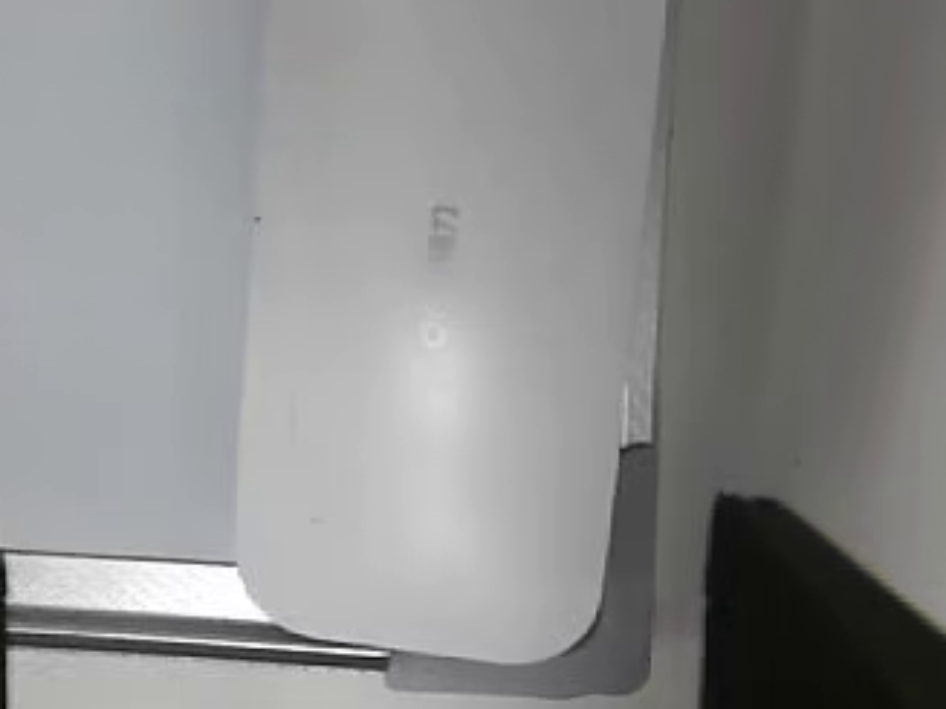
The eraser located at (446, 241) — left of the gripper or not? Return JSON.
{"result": false}
